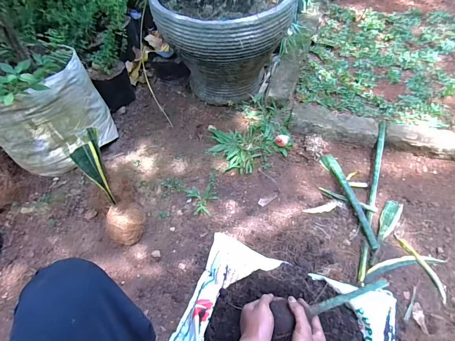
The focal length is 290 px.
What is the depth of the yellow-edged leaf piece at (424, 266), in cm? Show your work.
Opposite edges: (394, 235), (446, 304)
Physical size ≈ 21.7 cm
Size in pixels = √((446 − 394)² + (304 − 235)²) = 86 px
Distance from the camera = focal length × physical size / size in pixels = 290 × 21.7 / 86 = 73.2 cm
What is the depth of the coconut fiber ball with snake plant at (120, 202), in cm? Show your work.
Opposite edges: (85, 130), (139, 239)
Physical size ≈ 30.8 cm
Size in pixels = √((139 − 85)² + (239 − 130)²) = 122 px
Distance from the camera = focal length × physical size / size in pixels = 290 × 30.8 / 122 = 73.2 cm
